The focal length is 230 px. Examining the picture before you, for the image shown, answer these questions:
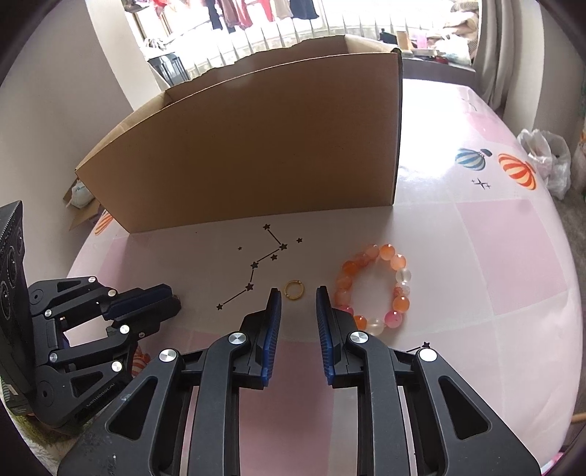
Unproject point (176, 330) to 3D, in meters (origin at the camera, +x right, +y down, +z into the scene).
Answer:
(-0.090, 0.066, 0.136)

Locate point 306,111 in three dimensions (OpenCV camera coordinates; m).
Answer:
(0.003, -0.067, 0.103)

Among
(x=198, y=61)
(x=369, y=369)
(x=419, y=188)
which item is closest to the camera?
(x=369, y=369)

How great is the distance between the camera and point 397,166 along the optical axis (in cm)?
13.0

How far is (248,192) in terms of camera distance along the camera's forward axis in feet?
0.52

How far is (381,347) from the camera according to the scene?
0.07 meters

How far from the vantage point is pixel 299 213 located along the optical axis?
0.573ft

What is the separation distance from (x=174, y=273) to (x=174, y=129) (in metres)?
0.12

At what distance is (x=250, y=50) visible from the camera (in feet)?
4.91

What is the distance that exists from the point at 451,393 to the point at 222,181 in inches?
6.76

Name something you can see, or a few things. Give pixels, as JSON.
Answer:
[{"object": "plastic bag", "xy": [545, 154]}]

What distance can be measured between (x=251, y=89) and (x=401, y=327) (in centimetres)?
14.8

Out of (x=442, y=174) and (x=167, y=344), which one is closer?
(x=167, y=344)

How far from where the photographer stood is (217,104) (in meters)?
0.10

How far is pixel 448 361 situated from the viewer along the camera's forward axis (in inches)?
3.50

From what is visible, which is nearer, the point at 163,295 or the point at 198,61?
the point at 163,295

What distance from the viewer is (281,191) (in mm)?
156

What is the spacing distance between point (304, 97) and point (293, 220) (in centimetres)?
9.4
